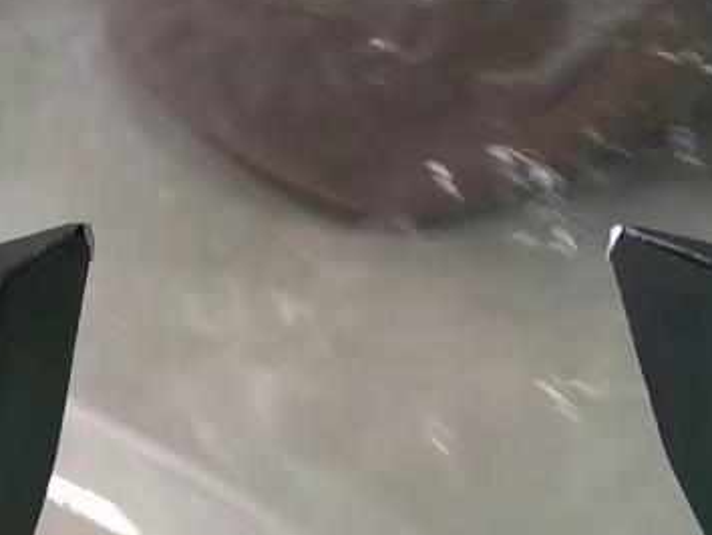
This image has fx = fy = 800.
Need depth of the spot at pixel (698,473) from the camera. Measure in meters. About 0.089 m
The spot at pixel (67,344) — depth (meters)? About 0.094 m
Length of the straight line joining the spot at pixel (708,463) and the spot at pixel (698,473) (meters)? About 0.003 m
In this picture, how far from the camera is the spot at pixel (708,463) (meters)? About 0.086 m
I want to know how far the spot at pixel (676,308) is from the camera. Measure in meters. About 0.093 m
